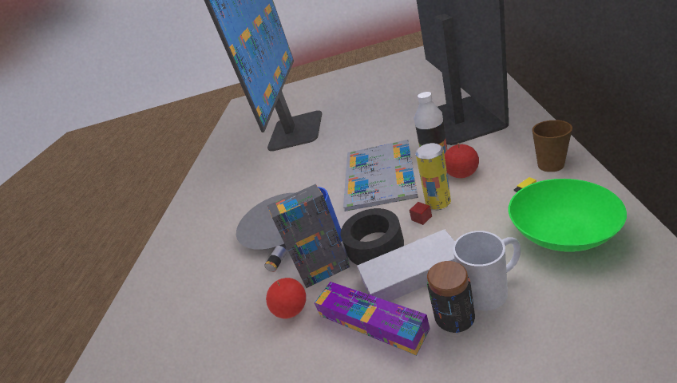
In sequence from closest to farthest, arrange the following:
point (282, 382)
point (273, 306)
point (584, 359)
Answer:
point (584, 359) → point (282, 382) → point (273, 306)

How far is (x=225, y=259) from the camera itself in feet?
2.918

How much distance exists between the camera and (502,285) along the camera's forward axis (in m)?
0.588

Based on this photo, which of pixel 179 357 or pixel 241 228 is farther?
pixel 241 228

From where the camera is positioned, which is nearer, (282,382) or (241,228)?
(282,382)

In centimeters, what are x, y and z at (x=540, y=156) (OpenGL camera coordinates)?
(41.2, 7.1, -81.3)

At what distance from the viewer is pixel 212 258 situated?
35.62 inches

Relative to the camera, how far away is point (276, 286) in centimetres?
68.6

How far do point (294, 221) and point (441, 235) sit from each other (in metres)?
0.264

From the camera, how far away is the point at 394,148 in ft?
3.449

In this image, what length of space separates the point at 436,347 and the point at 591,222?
35.1 cm

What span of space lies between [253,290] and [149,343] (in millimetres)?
211

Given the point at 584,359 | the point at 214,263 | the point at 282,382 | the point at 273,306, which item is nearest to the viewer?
the point at 584,359

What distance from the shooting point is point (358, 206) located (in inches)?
35.49

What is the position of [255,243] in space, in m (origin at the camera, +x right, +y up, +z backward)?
(-0.185, -0.116, -0.885)

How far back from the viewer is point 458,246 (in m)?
0.612

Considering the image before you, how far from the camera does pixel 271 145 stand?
128.1cm

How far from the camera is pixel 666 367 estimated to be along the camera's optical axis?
1.581ft

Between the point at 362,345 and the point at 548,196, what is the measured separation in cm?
42.8

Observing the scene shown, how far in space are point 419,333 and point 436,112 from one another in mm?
501

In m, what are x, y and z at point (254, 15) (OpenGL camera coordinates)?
(-0.240, 0.502, -1.138)

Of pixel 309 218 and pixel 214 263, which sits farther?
pixel 214 263

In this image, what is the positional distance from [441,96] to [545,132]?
0.464m
